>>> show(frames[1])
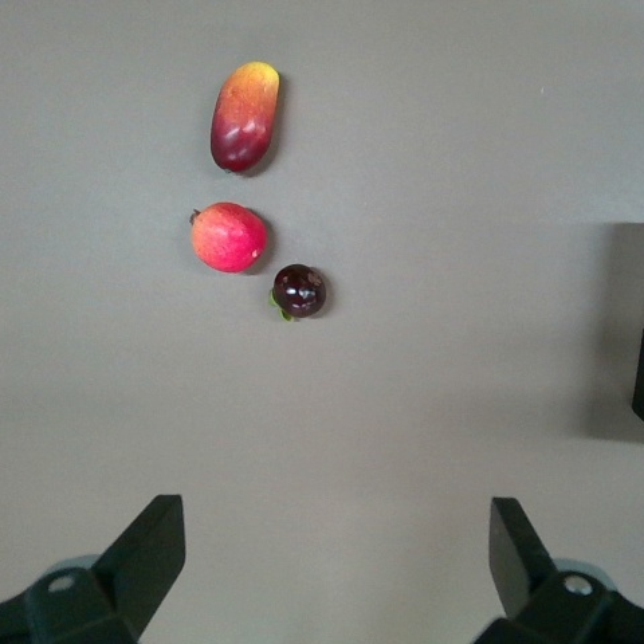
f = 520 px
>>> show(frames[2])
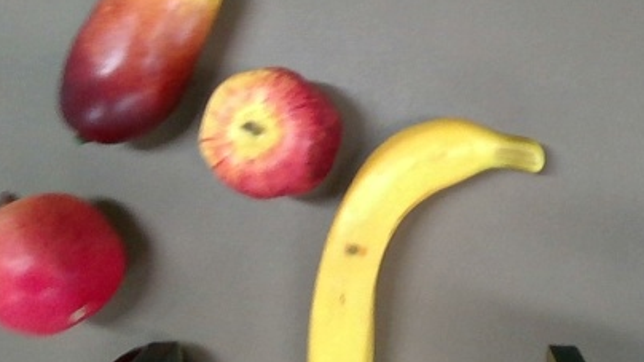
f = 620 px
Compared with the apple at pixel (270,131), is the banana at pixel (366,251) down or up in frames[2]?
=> down
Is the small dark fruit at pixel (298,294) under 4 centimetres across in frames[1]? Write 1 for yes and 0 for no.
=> 0
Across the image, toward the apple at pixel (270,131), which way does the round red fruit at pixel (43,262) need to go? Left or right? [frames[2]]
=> right
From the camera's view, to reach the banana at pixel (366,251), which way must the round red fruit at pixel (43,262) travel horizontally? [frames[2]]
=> right
